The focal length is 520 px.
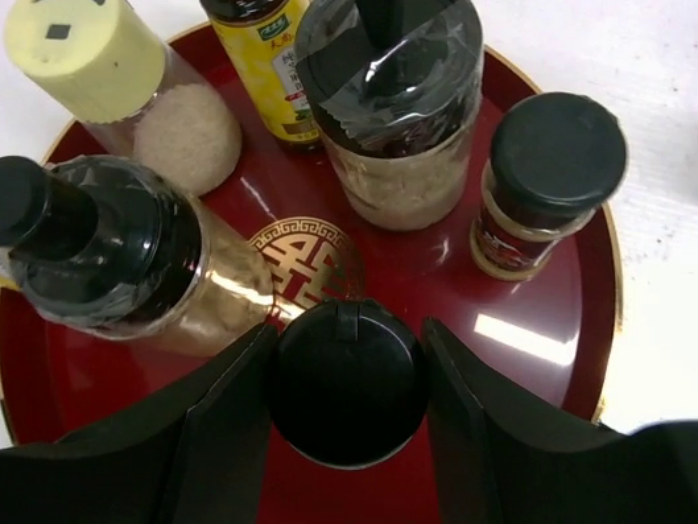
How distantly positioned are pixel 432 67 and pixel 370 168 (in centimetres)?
4.3

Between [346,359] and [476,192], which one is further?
[476,192]

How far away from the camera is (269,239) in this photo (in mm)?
275

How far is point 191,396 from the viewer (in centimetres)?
9.2

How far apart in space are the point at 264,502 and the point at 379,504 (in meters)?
0.05

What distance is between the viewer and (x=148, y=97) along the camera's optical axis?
215mm

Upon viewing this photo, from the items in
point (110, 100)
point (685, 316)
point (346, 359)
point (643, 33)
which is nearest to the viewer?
point (346, 359)

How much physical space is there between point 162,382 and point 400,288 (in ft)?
0.42

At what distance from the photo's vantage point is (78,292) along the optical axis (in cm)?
15.9

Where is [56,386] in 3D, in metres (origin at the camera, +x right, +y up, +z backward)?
(-0.151, -0.064, -0.271)

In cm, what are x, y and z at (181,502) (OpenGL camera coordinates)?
(-2.4, -3.4, -7.3)

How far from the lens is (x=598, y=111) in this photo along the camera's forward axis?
156 millimetres

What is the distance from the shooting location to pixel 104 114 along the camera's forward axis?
0.21 meters

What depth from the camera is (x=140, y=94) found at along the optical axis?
21.1cm

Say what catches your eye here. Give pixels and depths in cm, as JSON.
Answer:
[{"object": "big black-capped bottle", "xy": [87, 248], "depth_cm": 15.5}, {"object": "cream-capped bottle", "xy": [85, 44], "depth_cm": 18.9}, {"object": "yellow-labelled bottle", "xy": [256, 11], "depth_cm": 18.5}, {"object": "black-lidded jar", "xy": [391, 90], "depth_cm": 16.1}, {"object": "small black-capped jar", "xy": [552, 169], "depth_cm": 15.3}]

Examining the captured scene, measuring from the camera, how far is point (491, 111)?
27.1 cm

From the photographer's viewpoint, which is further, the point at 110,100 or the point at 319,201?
the point at 319,201

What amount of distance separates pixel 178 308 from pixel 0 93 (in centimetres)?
25.0
